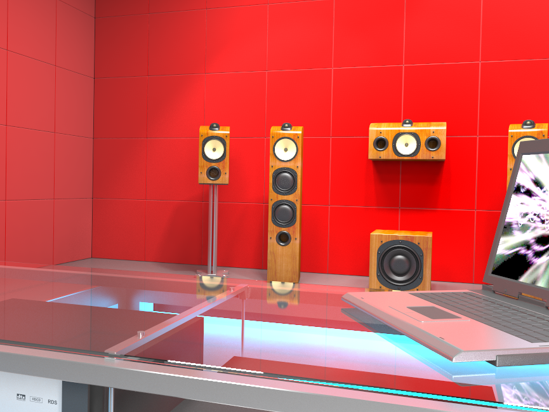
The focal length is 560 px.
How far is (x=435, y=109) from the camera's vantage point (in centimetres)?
390

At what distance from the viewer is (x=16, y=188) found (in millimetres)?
3807

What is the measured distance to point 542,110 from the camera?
3727 mm

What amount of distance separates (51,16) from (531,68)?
3.39m

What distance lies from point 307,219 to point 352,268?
0.48 m

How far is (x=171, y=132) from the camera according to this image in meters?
4.45

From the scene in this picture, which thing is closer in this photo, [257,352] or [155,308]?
[257,352]

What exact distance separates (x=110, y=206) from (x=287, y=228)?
1749 mm

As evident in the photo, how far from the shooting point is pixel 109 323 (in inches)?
30.7

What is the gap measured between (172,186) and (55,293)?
3.53 meters

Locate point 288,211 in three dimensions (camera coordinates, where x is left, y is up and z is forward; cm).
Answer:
(-9, -3, 364)

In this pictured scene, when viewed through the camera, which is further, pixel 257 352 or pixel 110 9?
pixel 110 9

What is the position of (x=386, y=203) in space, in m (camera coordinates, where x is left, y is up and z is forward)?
(-0.79, 0.02, 4.01)

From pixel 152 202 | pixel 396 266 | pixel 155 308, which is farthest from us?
pixel 152 202

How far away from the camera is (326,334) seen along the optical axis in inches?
29.7

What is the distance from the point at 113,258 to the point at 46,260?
0.62 meters

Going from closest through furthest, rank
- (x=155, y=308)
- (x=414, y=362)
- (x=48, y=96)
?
(x=414, y=362) < (x=155, y=308) < (x=48, y=96)

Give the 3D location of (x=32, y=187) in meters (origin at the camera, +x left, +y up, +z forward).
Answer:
(1.73, 0.13, 3.95)

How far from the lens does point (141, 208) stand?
179 inches

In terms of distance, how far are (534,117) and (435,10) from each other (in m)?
0.98

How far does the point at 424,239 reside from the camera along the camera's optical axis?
3.36 meters

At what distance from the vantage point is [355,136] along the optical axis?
160 inches

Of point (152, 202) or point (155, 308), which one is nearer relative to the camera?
point (155, 308)
